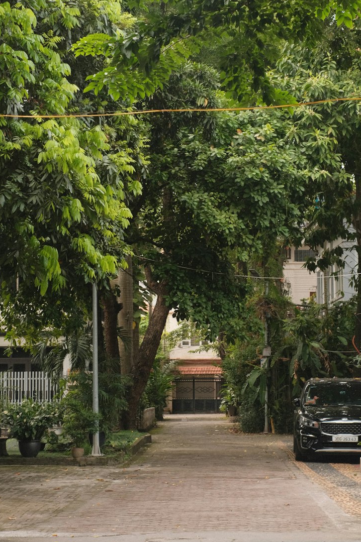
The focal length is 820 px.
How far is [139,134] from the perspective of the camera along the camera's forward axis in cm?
1673

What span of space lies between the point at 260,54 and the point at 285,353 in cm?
2010

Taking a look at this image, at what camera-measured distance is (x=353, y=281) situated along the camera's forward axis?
26.8 m

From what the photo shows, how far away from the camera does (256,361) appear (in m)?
29.4

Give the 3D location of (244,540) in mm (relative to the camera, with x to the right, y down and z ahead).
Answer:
(624, 2604, 8005)

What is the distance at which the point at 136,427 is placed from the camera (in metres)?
24.5

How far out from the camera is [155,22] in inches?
307

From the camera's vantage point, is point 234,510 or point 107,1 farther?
point 107,1

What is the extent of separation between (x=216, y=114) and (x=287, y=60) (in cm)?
377

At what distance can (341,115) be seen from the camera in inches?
801

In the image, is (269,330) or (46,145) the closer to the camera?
(46,145)

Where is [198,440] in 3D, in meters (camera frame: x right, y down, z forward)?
(0.57, 5.34, 26.05)

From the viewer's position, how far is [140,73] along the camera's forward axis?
814 centimetres

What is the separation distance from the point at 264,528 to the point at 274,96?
466 centimetres

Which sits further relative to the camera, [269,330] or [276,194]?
[269,330]

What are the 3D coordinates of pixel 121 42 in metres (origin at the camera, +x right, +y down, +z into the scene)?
(-0.57, -2.21, 7.96)

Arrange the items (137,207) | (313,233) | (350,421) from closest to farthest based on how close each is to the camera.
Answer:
(350,421) → (137,207) → (313,233)

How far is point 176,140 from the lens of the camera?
749 inches

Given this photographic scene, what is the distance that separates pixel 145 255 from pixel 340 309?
34.4 ft

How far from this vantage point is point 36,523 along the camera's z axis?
9.51 metres

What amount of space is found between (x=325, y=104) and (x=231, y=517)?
12.5 metres

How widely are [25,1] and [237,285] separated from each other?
9.96 metres

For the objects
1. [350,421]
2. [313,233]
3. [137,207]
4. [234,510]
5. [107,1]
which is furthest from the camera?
[313,233]
